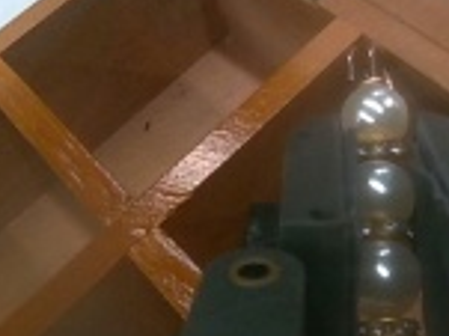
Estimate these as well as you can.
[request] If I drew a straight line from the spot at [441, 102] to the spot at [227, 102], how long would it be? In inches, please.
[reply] about 3.3 in
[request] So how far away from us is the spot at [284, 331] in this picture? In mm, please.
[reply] about 62 mm
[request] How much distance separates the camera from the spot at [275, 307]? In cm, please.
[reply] about 6.5 cm
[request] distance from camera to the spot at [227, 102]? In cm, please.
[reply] about 19.3 cm
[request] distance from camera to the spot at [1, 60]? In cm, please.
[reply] about 15.4 cm
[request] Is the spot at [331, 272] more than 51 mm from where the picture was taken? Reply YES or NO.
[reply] YES
